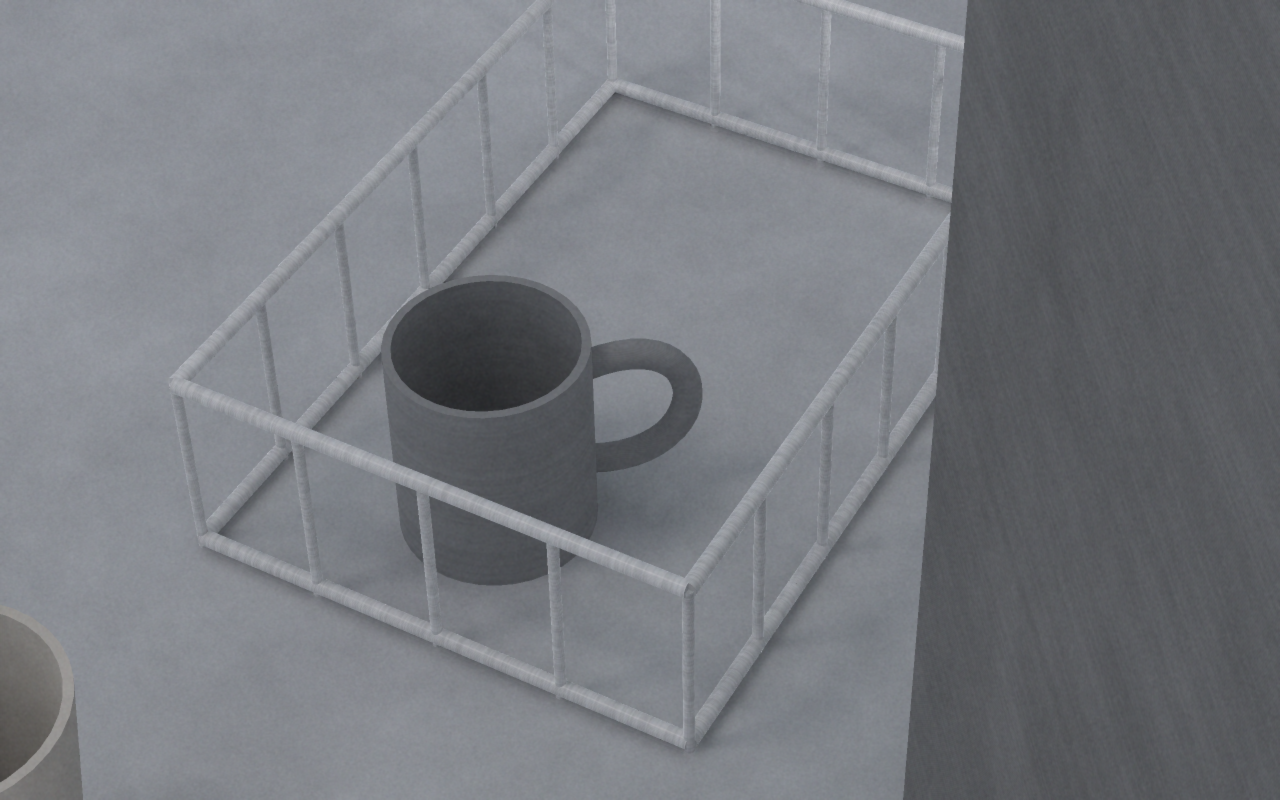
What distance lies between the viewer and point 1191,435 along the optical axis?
0.467 m

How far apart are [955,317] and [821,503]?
0.240 meters

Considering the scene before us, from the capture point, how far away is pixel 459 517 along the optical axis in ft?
2.893

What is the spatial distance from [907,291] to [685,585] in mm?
147

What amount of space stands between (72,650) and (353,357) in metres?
0.150

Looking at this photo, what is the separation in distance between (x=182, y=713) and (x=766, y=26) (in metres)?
0.407

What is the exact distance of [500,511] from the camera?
0.821m

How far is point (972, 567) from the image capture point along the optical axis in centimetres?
66.7

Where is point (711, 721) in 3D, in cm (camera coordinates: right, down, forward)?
(2.2, 10.0, 85.4)

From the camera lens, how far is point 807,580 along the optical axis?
89.5 centimetres

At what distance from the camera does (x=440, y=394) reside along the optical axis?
3.022ft

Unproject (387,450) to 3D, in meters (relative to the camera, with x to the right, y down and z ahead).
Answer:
(-0.087, 0.017, 0.948)

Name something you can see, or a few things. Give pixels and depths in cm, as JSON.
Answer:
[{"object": "mug", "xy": [523, 446], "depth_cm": 86.0}]

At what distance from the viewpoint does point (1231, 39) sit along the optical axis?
423mm

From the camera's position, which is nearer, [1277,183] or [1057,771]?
[1277,183]

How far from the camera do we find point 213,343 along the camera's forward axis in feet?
2.875

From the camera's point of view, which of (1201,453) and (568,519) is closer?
(1201,453)
